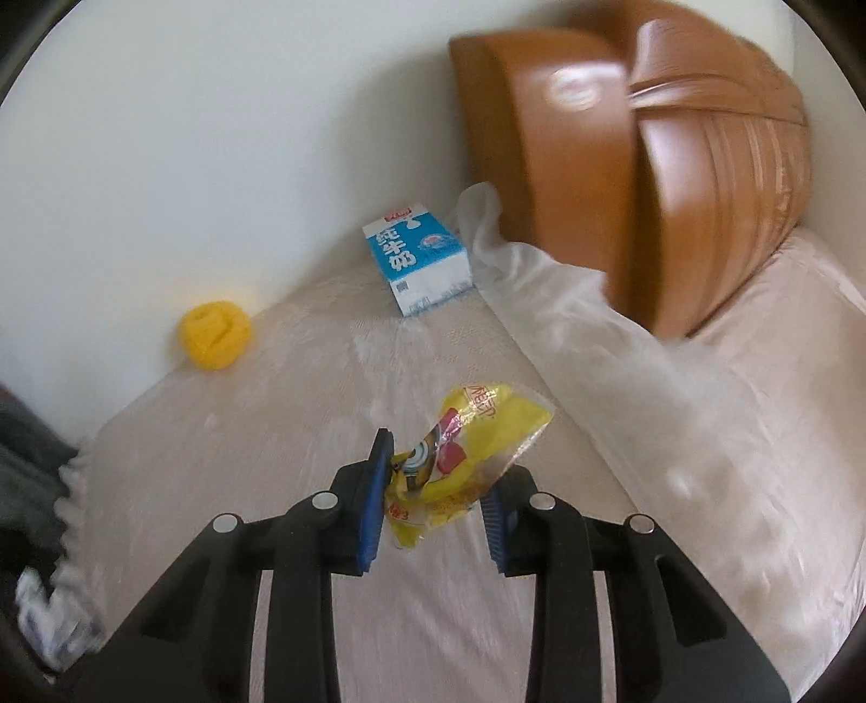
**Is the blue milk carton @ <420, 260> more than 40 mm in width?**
yes

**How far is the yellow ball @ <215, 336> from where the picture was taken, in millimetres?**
The depth is 245 mm.

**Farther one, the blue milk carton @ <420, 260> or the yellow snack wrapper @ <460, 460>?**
The blue milk carton is more distant.

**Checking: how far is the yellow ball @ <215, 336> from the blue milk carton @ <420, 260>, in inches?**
It's about 7.4 in.

